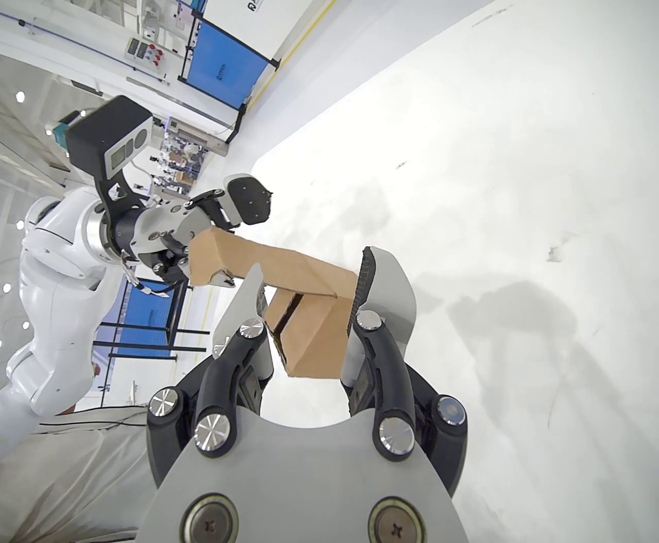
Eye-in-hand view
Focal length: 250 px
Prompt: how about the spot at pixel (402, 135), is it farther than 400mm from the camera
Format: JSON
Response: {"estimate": false}

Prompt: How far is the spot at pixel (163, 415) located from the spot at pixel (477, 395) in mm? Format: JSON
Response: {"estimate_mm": 178}

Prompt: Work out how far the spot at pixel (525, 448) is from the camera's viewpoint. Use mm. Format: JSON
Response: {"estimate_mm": 124}

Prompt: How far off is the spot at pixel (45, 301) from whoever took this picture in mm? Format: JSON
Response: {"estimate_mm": 271}

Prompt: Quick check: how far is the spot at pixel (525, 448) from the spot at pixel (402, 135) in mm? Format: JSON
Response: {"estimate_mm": 282}

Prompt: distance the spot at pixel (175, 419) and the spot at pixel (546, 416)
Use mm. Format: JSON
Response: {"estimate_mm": 181}

